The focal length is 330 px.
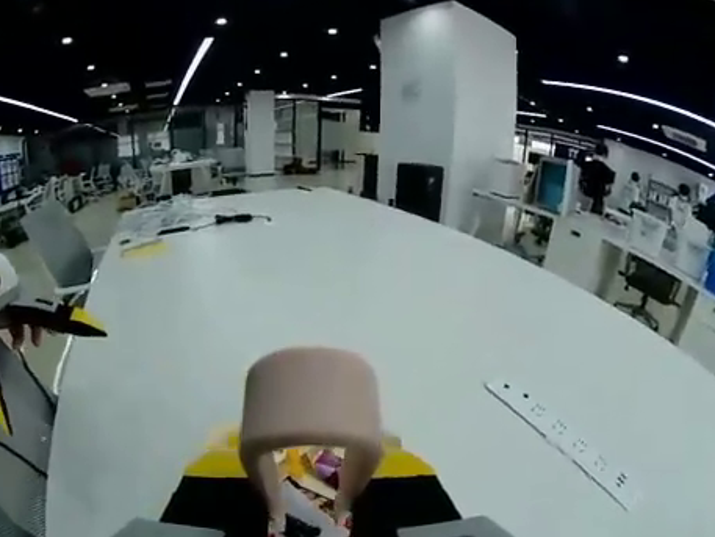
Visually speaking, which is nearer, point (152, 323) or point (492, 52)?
point (152, 323)

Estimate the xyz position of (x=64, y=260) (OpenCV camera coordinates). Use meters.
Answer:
(-1.301, -0.078, 1.064)

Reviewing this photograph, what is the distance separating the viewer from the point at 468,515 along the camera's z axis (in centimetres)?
24.5

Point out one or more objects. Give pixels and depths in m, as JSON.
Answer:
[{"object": "white pillar", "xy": [446, 104], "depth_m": 2.625}]

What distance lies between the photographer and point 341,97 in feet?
20.291

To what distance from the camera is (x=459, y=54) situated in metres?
2.390

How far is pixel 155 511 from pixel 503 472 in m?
0.368

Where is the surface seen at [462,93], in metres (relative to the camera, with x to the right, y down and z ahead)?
(0.965, -1.556, 2.547)

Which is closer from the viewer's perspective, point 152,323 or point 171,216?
point 152,323

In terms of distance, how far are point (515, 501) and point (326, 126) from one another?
21.563 feet

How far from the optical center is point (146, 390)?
357 mm

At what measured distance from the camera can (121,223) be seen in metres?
1.168

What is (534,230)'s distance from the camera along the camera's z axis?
368.6cm

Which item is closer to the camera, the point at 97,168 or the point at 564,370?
the point at 564,370

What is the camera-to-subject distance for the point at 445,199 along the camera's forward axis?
2895 mm

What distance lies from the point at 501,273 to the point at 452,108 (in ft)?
7.445

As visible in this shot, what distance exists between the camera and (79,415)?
28.3 cm

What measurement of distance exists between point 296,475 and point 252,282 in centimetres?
48.7
